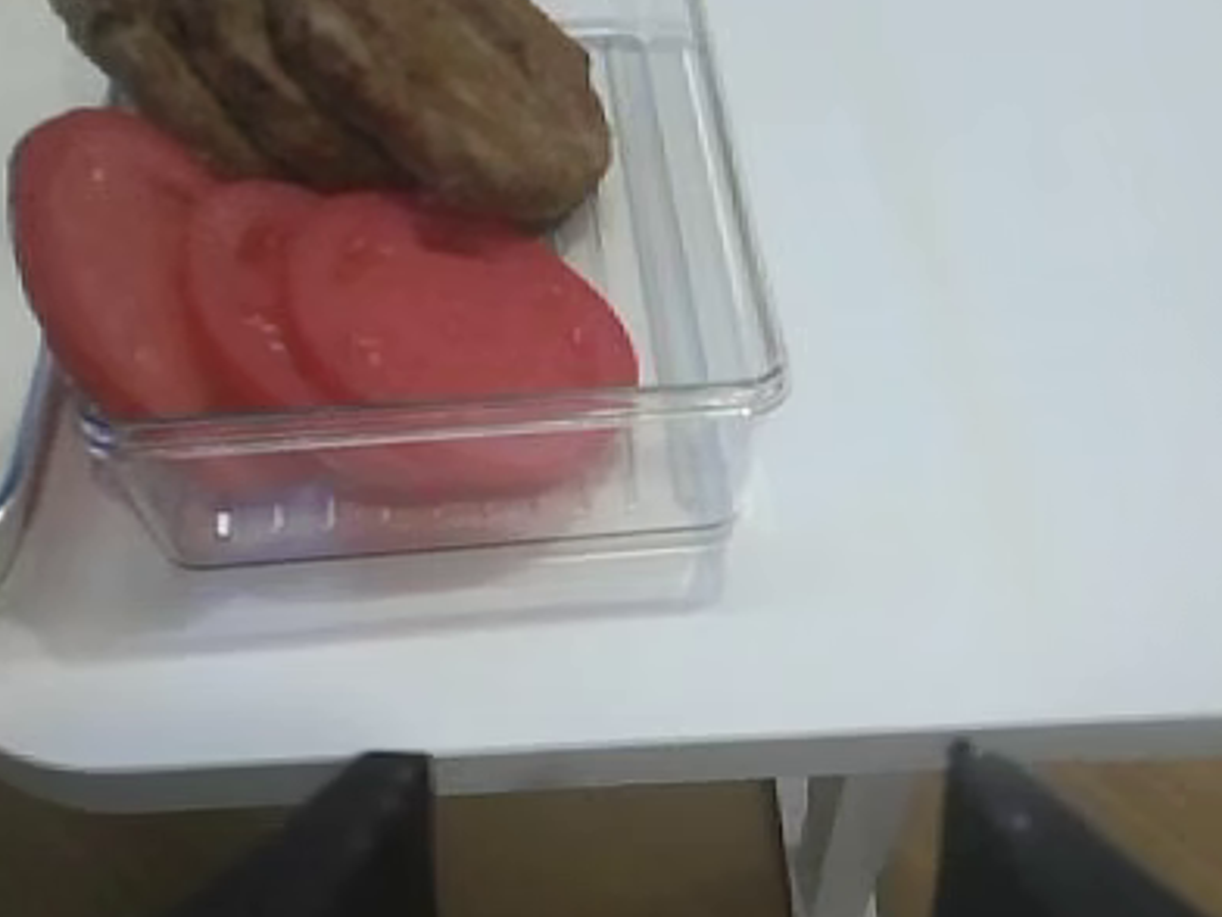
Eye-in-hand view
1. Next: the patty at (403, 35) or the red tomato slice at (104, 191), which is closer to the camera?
the red tomato slice
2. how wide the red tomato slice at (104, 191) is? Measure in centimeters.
approx. 3.1 cm
